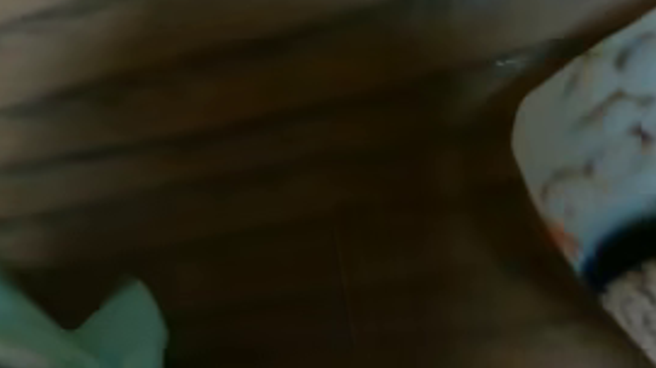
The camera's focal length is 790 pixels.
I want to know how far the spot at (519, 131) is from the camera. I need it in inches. 3.7in.
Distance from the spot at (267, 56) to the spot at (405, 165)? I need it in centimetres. 2.1cm.
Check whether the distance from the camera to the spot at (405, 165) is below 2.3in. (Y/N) N.
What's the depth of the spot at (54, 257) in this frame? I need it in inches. 3.9in.
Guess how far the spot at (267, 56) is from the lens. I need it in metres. 0.094m.
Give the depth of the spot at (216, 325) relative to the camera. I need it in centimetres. 10.0cm.
